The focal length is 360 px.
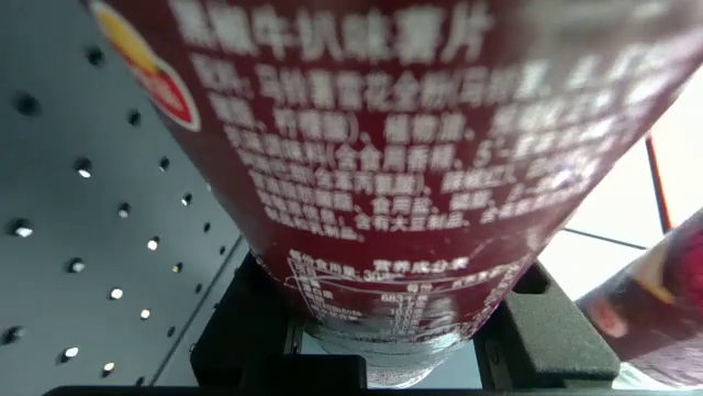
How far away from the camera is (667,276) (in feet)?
0.545

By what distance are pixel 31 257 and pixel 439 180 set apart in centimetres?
12.5

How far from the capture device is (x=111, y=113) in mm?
119

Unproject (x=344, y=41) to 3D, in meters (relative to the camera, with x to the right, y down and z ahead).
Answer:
(-0.001, -0.013, 0.030)

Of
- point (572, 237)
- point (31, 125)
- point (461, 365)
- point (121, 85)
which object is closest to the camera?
point (31, 125)

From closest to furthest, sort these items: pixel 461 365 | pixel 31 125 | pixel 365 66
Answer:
pixel 365 66 → pixel 31 125 → pixel 461 365

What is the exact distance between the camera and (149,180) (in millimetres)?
143

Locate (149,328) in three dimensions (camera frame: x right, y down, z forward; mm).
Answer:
(-92, 56, 163)

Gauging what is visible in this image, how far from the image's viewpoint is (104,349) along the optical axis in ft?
0.462

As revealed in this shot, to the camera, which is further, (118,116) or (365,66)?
(118,116)

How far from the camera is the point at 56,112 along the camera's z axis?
102 mm

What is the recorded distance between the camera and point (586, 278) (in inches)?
10.55

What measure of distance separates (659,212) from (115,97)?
0.386 metres

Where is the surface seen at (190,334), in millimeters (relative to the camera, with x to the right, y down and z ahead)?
(-89, 71, 197)

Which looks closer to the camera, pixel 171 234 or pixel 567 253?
pixel 171 234

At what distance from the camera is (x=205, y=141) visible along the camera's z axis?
0.138 feet

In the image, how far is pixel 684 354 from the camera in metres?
0.170

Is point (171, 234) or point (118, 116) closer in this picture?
point (118, 116)

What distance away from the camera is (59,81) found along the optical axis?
0.331 feet

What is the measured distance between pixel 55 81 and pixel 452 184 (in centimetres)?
11.6

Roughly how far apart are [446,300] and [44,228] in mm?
117
